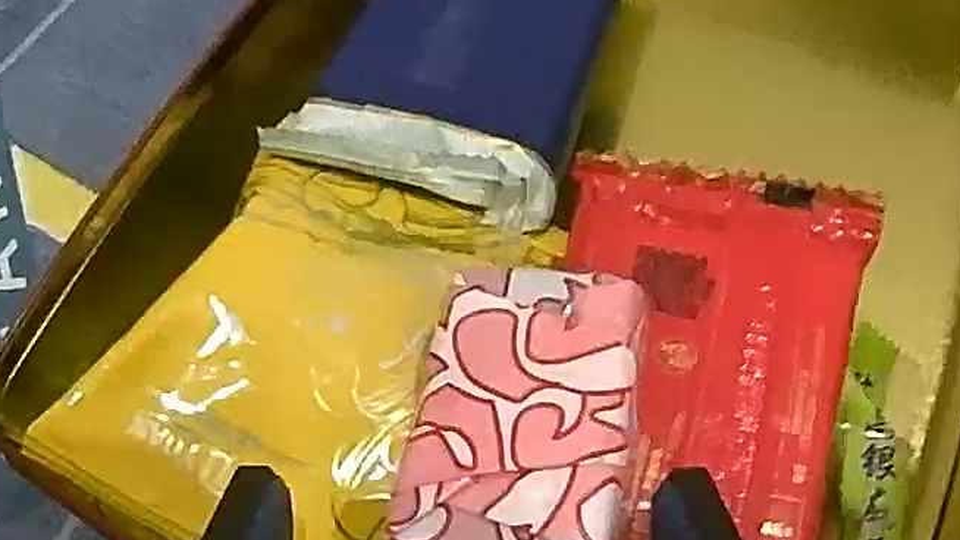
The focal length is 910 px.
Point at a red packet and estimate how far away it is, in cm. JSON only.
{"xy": [736, 317], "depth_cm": 15.6}
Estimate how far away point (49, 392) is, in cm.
16.6
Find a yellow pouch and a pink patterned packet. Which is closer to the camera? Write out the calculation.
Yellow pouch: at (240, 348), depth ≈ 15.2 cm
Pink patterned packet: at (521, 435), depth ≈ 12.3 cm
Comparison: 12.3 < 15.2
Closer to the camera: pink patterned packet
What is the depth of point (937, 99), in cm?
21.8
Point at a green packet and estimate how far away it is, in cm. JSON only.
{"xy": [871, 477], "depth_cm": 15.1}
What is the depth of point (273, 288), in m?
0.157
